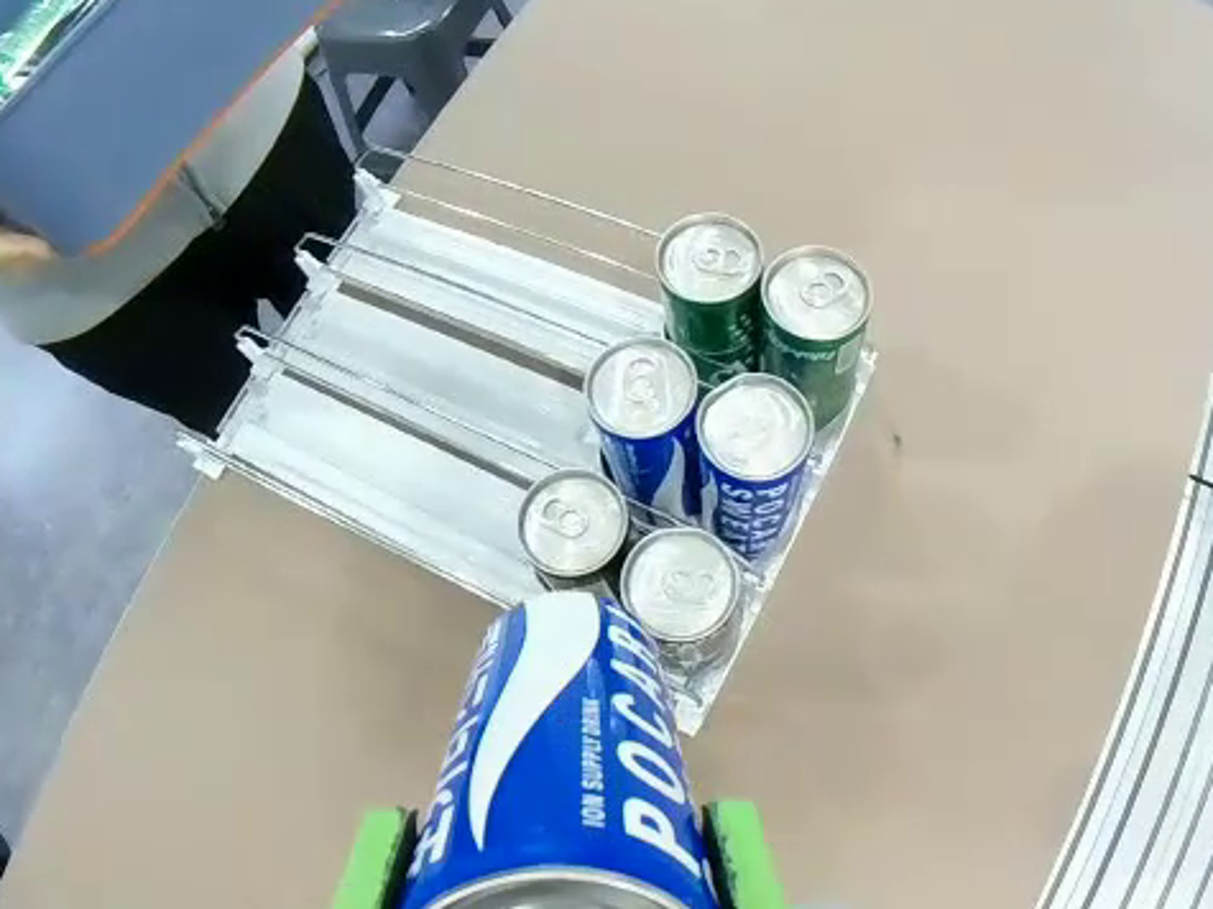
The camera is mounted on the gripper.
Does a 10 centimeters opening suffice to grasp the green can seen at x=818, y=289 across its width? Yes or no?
Yes

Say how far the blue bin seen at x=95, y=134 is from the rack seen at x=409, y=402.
~28.0 centimeters

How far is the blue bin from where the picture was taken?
~33.8 centimeters

